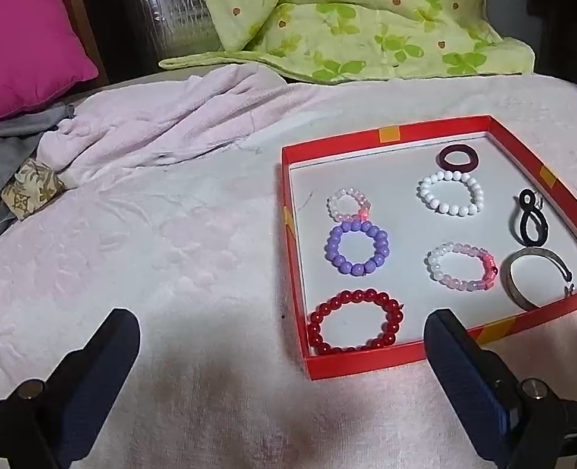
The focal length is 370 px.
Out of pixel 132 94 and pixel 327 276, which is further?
pixel 132 94

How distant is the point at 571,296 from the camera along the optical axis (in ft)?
0.643

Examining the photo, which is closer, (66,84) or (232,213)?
(232,213)

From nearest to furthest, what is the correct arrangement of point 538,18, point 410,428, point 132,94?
point 410,428 < point 132,94 < point 538,18

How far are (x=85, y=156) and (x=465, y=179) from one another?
0.568m

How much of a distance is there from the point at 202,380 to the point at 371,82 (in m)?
0.577

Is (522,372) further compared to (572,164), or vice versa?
(572,164)

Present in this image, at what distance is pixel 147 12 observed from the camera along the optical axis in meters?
0.846

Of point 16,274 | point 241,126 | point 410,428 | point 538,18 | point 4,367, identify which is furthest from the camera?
point 538,18

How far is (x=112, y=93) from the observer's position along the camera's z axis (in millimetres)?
618

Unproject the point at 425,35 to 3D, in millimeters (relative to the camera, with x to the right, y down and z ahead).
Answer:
(309, -437, 685)

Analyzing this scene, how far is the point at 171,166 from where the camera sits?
1.678 feet

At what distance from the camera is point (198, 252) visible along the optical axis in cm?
34.1

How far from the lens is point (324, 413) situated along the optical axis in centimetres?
21.0

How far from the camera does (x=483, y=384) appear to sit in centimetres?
7.4

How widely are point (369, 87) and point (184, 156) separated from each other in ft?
1.133

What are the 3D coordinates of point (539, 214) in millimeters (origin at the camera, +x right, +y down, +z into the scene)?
(231, -15, 278)

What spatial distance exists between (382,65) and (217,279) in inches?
21.89

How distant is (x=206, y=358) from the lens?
0.254 m

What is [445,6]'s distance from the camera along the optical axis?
684 mm

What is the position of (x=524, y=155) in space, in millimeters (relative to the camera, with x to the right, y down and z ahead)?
(259, -82, 331)

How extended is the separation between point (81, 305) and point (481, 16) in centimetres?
103.9

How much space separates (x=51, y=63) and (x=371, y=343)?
75.4 centimetres
